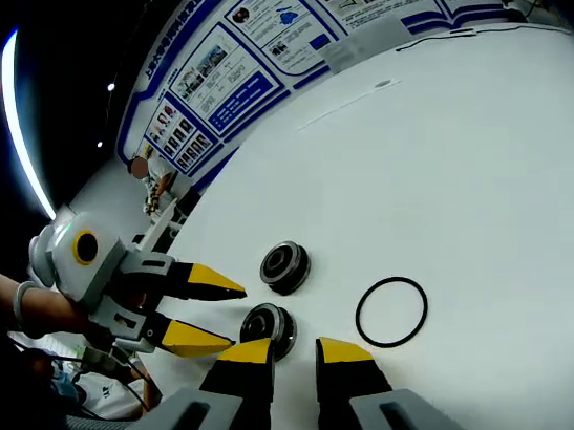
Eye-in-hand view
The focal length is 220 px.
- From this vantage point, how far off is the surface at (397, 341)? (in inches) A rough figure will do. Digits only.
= 4
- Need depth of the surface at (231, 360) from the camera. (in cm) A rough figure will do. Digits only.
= 7
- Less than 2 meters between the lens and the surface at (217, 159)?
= nope
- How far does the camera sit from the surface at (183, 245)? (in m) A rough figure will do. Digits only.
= 0.52
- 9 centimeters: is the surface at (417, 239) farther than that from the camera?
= yep
